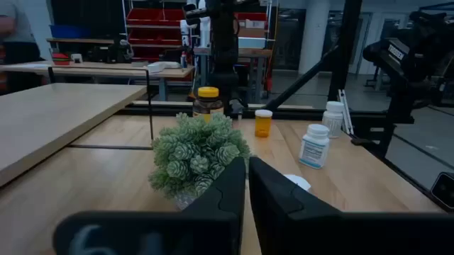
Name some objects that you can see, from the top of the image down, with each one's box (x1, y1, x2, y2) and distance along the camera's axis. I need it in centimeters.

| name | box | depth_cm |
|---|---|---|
| red storage bin | [126, 8, 184, 28] | 439.3 |
| blue storage bin | [50, 25, 90, 38] | 403.7 |
| red storage bin | [128, 28, 182, 46] | 435.1 |
| white pill bottle | [322, 101, 344, 138] | 61.8 |
| white round lid | [326, 101, 344, 112] | 61.4 |
| white round lid | [255, 110, 272, 118] | 60.7 |
| green succulent plant | [149, 113, 250, 198] | 26.9 |
| white pill bottle | [299, 124, 330, 169] | 46.1 |
| white round lid | [308, 124, 329, 136] | 45.6 |

